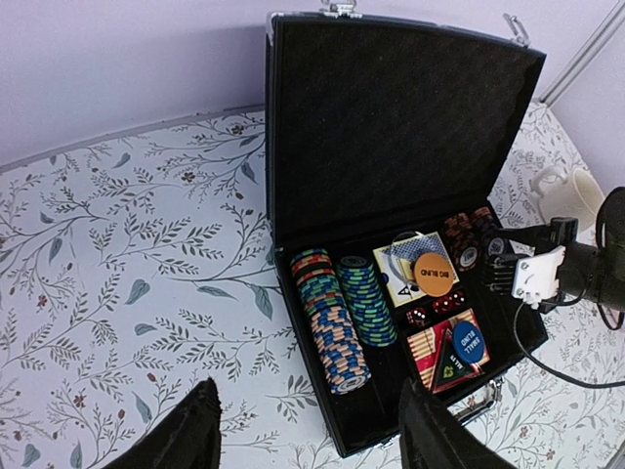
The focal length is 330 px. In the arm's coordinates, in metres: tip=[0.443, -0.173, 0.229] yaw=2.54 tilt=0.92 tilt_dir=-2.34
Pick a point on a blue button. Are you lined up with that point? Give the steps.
Blue button: at (470, 346)
Spot straight below the gripper: (263, 386)
Error right in the image ≈ 0.208 m
Error up in the image ≈ 0.030 m
Image right, in the arm's axes = (cos(yaw), sin(yaw)) = (cos(2.54), sin(2.54)) = (-0.824, 0.566)
Image up, in the arm's axes = (-sin(yaw), cos(yaw)) = (-0.566, -0.824)
Move = error right * image right + error up * image up = 0.208 * (-0.824, 0.566) + 0.030 * (-0.566, -0.824) = (-0.188, 0.093) m
Goal = tip + move = (0.443, -0.173) + (-0.188, 0.093) = (0.255, -0.080) m
Length of the move = sqrt((-0.188)^2 + 0.093^2) = 0.210 m
Lined up (within 0.02 m)? 0.210 >= 0.02, so no
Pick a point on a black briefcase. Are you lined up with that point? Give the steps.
Black briefcase: at (395, 114)
Spot straight below the gripper: (263, 386)
Error right in the image ≈ 0.092 m
Error up in the image ≈ 0.211 m
Image right, in the arm's axes = (cos(yaw), sin(yaw)) = (cos(2.54), sin(2.54)) = (-0.824, 0.566)
Image up, in the arm's axes = (-sin(yaw), cos(yaw)) = (-0.566, -0.824)
Move = error right * image right + error up * image up = 0.092 * (-0.824, 0.566) + 0.211 * (-0.566, -0.824) = (-0.195, -0.122) m
Goal = tip + move = (0.443, -0.173) + (-0.195, -0.122) = (0.248, -0.295) m
Length of the move = sqrt((-0.195)^2 + (-0.122)^2) = 0.230 m
Lined up (within 0.02 m)? 0.230 >= 0.02, so no
